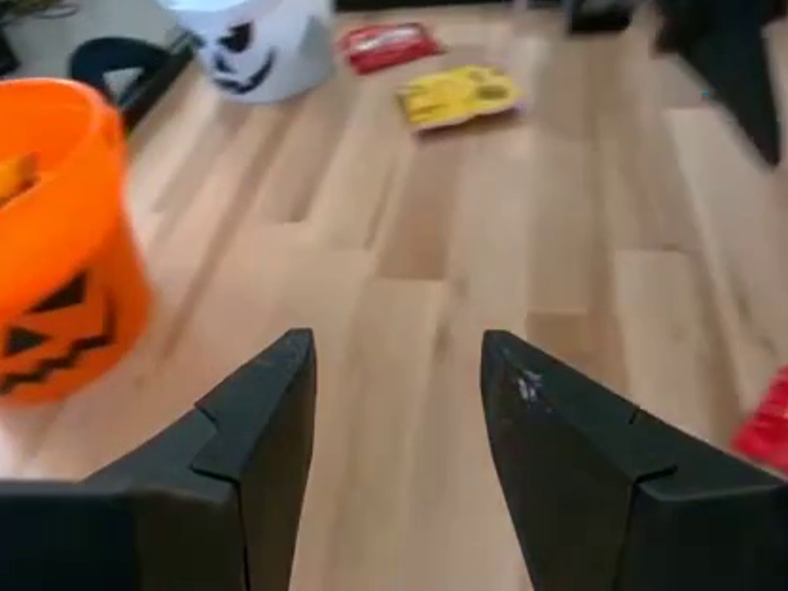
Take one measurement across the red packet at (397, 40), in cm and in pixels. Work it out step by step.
Real span ~ 7.8 cm
Edge pixels: (347, 55), (429, 32)
Span in the image = sqrt((429 - 347)**2 + (55 - 32)**2) = 85 px
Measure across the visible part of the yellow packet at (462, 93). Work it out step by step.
Real span ~ 8.5 cm
Edge pixels: (403, 108), (512, 82)
Span in the image = sqrt((512 - 403)**2 + (108 - 82)**2) = 112 px
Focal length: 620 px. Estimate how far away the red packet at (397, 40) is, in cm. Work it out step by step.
Distance from the camera = focal length * real span / span in the image = 620 * 7.8 / 85 = 56.9 cm
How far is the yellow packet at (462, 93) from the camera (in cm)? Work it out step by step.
Distance from the camera = focal length * real span / span in the image = 620 * 8.5 / 112 = 47.1 cm
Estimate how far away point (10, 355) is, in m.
0.281
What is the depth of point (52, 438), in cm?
29.4
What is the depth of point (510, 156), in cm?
40.5
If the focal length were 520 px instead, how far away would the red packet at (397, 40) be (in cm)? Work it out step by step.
Distance from the camera = focal length * real span / span in the image = 520 * 7.8 / 85 = 47.7 cm
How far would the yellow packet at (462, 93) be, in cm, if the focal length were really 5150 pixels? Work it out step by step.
Distance from the camera = focal length * real span / span in the image = 5150 * 8.5 / 112 = 390.8 cm
